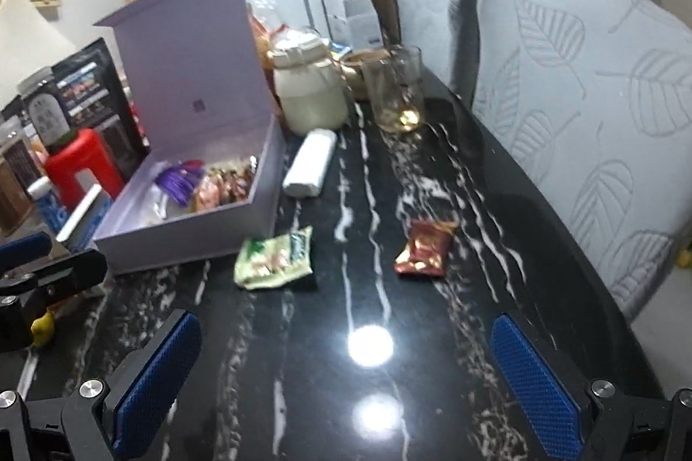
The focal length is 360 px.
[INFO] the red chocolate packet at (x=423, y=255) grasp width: 3.6 centimeters.
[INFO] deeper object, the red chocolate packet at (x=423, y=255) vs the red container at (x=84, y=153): The red container.
